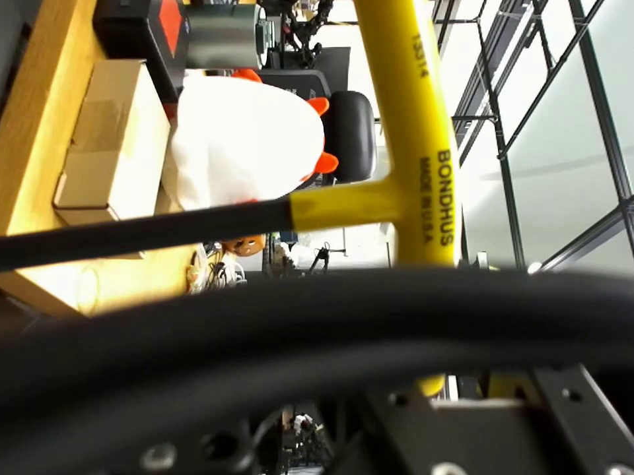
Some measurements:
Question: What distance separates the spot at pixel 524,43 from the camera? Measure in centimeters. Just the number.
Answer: 408.0

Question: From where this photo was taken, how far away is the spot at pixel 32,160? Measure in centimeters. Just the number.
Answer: 35.3

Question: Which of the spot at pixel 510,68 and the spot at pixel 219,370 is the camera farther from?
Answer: spot at pixel 510,68

